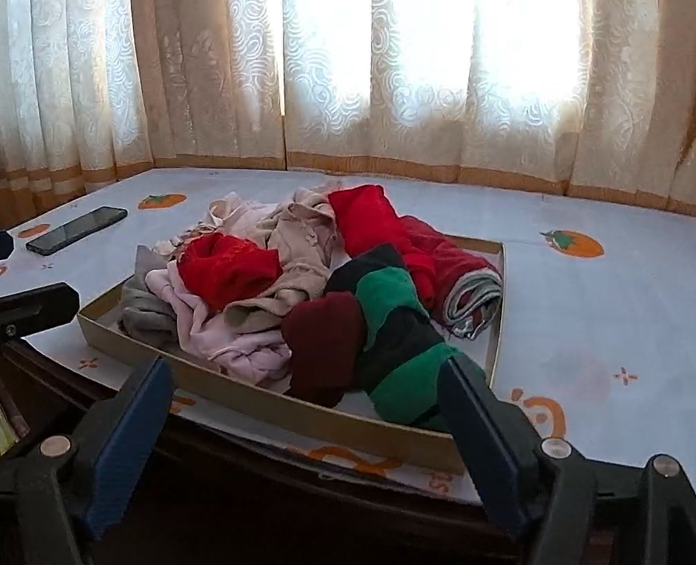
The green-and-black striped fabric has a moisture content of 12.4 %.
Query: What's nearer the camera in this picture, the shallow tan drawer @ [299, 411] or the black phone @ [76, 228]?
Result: The shallow tan drawer, I think.
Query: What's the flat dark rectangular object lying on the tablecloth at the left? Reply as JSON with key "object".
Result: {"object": "phone"}
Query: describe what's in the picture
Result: A shallow box of folded and bunched-up clothes sits on a table with a white, orange-patterned cloth, with a phone to the left, curtains behind and dark gripper fingers in front.
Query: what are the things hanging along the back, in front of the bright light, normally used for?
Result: covering windows and blocking light
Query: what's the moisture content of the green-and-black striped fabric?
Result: 12.4 %
